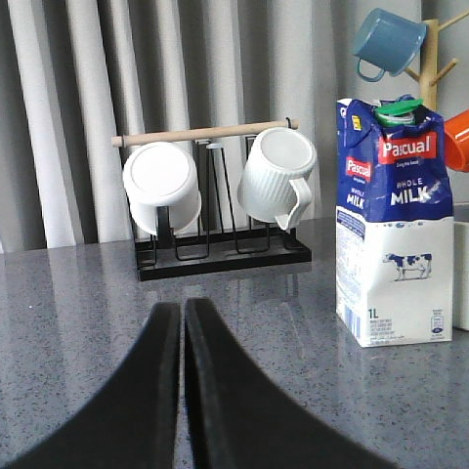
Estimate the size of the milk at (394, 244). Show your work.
Physical size ~ 17.9 cm
Edge pixels: (394, 125), (394, 344)
Apparent size = 344 - 125 = 219 px
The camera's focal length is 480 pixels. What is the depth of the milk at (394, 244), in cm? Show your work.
Distance from the camera = focal length * physical size / apparent size = 480 * 17.9 / 219 = 39.2 cm
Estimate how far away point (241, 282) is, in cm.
56.4
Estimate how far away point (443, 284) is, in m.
0.39
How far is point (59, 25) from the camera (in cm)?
73.1
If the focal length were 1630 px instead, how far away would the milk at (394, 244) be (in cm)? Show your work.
Distance from the camera = focal length * physical size / apparent size = 1630 * 17.9 / 219 = 133.2 cm
